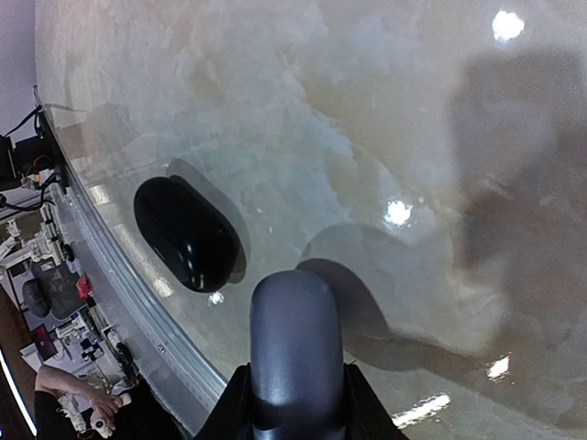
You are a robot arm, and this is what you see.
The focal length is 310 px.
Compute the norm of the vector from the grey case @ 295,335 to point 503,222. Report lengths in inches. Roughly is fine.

2 inches.

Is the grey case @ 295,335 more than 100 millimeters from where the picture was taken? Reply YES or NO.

NO.

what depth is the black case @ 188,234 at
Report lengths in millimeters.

122 millimeters.

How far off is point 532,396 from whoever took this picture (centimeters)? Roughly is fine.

7 centimeters.

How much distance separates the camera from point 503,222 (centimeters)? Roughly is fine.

6 centimeters.

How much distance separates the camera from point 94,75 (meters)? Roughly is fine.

0.19 meters.

